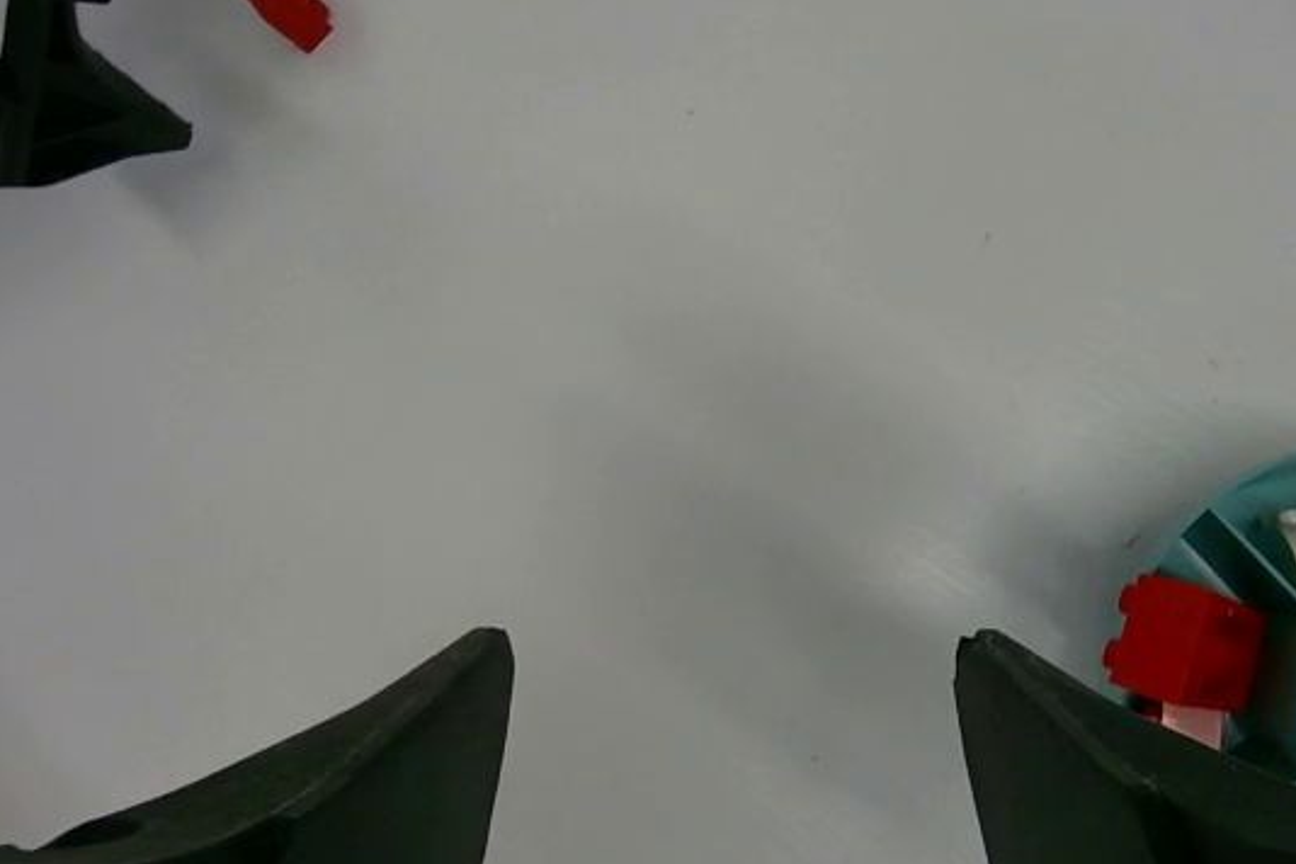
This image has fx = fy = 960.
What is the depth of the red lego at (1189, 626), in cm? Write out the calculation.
Real span ~ 3.2 cm
Edge pixels: (1169, 702), (1201, 585)
Apparent span = sqrt((1201 - 1169)**2 + (702 - 585)**2) = 121 px
Distance = focal length * real span / apparent span = 960 * 3.2 / 121 = 25.4 cm
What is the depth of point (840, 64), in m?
0.408
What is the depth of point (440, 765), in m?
0.112
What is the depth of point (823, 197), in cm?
40.6
